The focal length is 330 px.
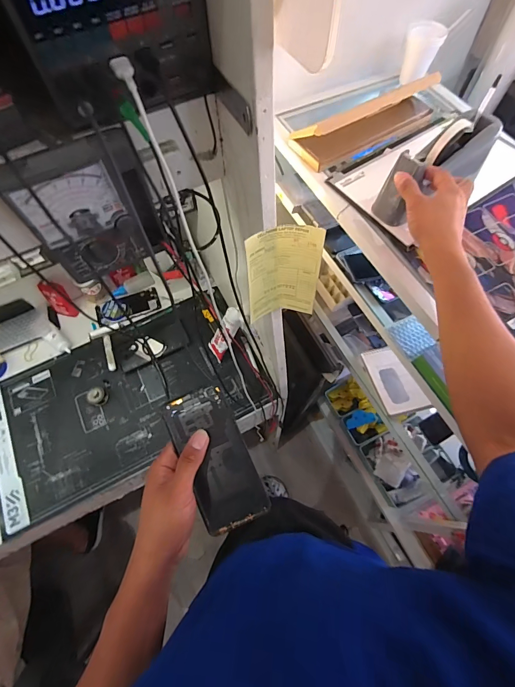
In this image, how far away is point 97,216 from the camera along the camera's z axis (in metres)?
0.354

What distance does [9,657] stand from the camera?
2.413ft

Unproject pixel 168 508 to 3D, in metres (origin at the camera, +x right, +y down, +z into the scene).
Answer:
(-0.088, 0.162, 0.328)

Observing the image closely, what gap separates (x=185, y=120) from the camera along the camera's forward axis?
1.132ft

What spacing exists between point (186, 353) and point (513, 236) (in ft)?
2.163

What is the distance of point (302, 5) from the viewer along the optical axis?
22.1cm

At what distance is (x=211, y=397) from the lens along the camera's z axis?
0.383 meters

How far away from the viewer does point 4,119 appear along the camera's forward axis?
288 mm

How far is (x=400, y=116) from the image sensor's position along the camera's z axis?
66.8cm

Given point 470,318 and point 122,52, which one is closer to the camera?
point 122,52

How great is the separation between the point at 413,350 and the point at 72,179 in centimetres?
61.3

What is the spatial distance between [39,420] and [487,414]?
81.5 centimetres

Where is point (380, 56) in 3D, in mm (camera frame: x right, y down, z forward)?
(286, -666, 777)

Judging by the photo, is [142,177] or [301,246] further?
[301,246]

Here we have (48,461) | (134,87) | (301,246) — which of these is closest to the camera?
(134,87)

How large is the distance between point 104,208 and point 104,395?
0.486m

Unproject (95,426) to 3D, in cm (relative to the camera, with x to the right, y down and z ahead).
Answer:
(-34.6, 17.8, 71.6)

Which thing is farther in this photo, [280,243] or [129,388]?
[129,388]

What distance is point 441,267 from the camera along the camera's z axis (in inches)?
16.81

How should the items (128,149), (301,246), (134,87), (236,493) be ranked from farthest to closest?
1. (301,246)
2. (236,493)
3. (128,149)
4. (134,87)

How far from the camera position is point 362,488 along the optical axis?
129.7 cm

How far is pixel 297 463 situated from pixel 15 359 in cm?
104.0

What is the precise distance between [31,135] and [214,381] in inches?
20.66
